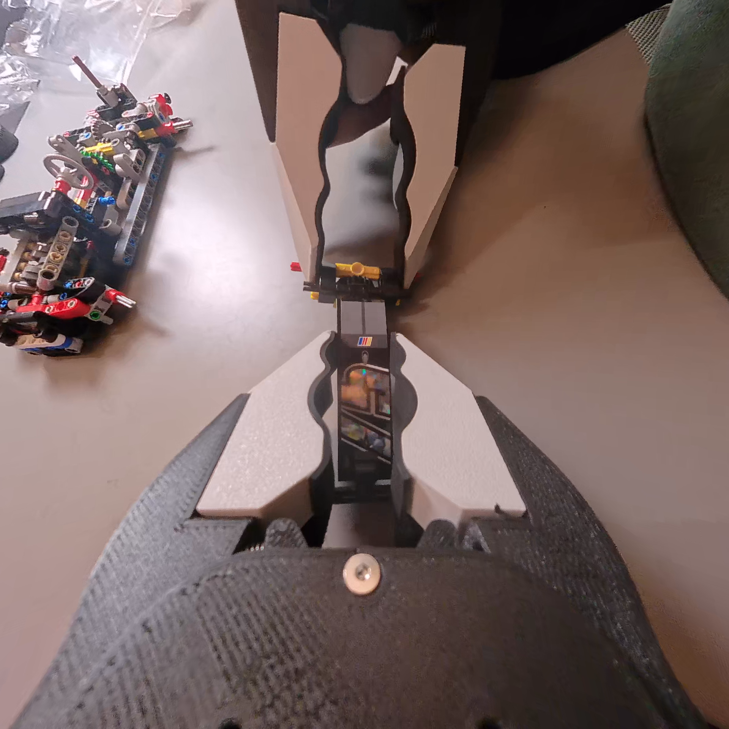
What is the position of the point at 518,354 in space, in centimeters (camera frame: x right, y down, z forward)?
(7.6, -0.5, 15.1)

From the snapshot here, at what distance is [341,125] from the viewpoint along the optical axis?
17.3cm

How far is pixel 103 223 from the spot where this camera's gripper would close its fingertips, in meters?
0.21

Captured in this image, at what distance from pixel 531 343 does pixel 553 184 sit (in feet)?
0.34

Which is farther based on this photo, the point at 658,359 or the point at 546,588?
the point at 658,359

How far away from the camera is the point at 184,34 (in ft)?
1.08

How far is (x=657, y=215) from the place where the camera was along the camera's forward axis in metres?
0.16

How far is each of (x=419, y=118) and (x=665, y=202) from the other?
0.14 m

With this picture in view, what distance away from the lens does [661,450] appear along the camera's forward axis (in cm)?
12.6

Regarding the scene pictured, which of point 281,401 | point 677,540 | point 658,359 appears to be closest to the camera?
point 281,401

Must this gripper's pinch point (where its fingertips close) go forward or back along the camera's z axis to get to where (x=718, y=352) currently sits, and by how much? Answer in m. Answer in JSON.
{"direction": "back", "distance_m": 0.019}

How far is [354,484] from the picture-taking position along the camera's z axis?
0.427 feet

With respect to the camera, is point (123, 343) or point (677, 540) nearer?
point (677, 540)

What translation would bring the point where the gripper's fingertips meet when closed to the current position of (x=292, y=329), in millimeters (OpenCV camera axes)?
(-43, -6, 29)

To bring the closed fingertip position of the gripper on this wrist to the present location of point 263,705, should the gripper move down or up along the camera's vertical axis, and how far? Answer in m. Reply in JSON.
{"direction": "down", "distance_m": 0.057}

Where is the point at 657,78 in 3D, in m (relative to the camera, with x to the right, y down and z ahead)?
(0.159, -0.154, 0.165)

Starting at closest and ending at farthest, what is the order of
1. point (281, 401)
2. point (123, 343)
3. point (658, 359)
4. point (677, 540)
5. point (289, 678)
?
point (289, 678) → point (281, 401) → point (677, 540) → point (658, 359) → point (123, 343)

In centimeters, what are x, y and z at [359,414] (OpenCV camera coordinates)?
(-0.2, 2.2, 13.3)

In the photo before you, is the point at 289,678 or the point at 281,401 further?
the point at 281,401

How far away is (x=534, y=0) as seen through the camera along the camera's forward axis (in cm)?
20.3

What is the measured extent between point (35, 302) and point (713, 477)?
1.185 ft

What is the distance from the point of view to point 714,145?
5.61 inches

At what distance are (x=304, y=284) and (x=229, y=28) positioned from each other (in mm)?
360

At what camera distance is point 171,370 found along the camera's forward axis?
0.19 metres

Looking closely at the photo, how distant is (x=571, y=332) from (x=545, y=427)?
49mm

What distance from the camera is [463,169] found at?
0.642 ft

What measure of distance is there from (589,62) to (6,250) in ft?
1.53
